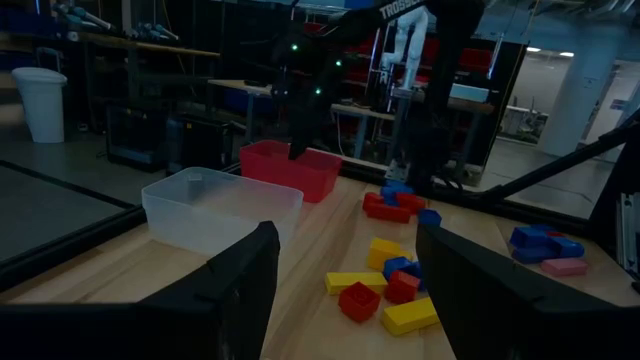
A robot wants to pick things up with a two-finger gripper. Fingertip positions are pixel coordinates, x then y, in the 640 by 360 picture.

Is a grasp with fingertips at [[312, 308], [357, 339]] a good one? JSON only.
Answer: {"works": false, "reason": "misses"}

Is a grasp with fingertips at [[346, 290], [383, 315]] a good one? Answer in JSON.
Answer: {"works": true}

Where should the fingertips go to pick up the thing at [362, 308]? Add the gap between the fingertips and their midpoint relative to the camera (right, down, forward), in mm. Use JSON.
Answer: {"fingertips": [[341, 285], [378, 331]], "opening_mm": 73, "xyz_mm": [39, 135, 352]}

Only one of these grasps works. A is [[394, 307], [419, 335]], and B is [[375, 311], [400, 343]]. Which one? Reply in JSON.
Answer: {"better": "A", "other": "blocked"}

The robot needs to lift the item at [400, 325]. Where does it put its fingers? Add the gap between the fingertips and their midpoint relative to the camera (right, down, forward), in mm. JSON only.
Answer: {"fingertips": [[377, 328], [434, 315]], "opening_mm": 76, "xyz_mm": [91, 149, 346]}

